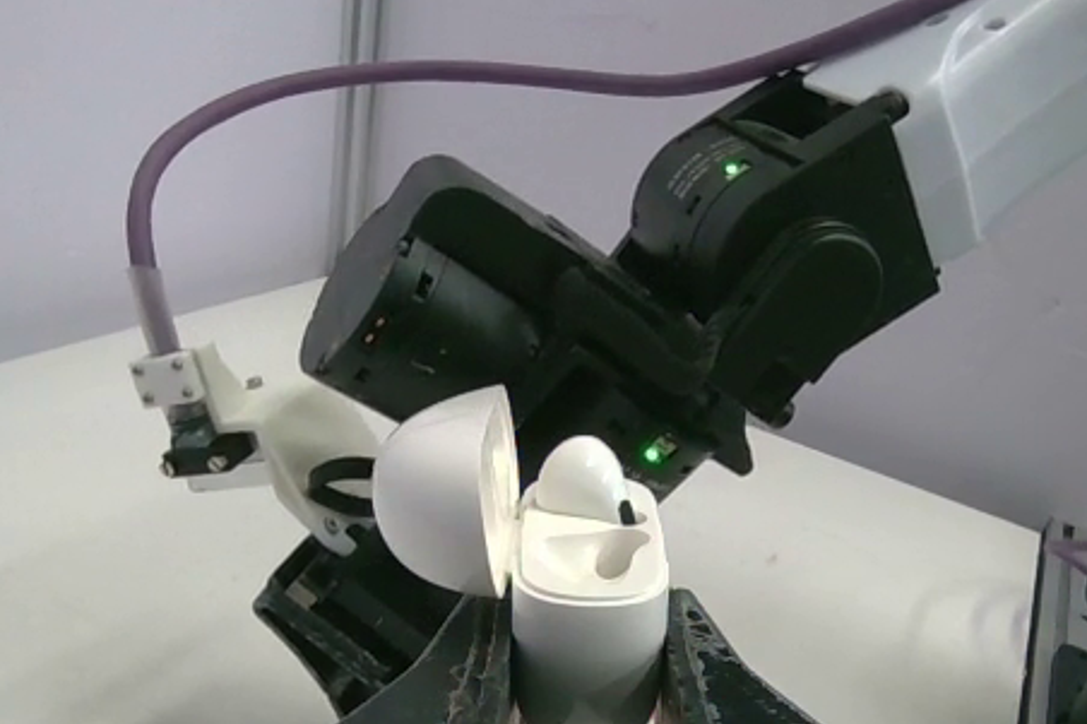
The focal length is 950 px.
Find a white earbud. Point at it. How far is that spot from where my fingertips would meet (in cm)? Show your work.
Where the fingertips would meet: pixel (593, 612), depth ~ 14.9 cm
White earbud: pixel (583, 482), depth ~ 13.5 cm
Forward = object depth - fingertip depth = 13.5 - 14.9 = -1.4 cm
Right of the fingertips ~ -0.1 cm
Down from the fingertips ~ -2.0 cm
Total distance = sqrt(forward**2 + right**2 + down**2) = sqrt((-1.4)**2 + (-0.1)**2 + (-2.0)**2) = 2.4 cm
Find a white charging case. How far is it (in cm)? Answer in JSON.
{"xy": [587, 583], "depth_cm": 11.9}
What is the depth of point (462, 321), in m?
0.24
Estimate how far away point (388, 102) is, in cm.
91.6
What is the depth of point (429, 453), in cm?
12.1
